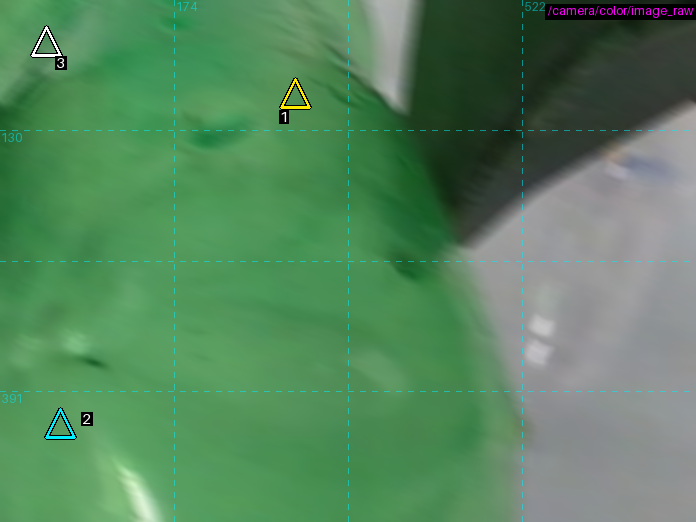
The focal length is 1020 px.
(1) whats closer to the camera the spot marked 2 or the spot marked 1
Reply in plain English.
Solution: In this photo, of the spot marked 2 and the spot marked 1, the one closer to the camera is the spot marked 2.
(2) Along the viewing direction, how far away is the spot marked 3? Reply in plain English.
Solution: The depth at the spot marked 3 is 11.9 cm.
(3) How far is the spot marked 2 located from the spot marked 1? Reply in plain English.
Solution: Straight-line distance, the spot marked 2 to the spot marked 1: 4.2 cm.
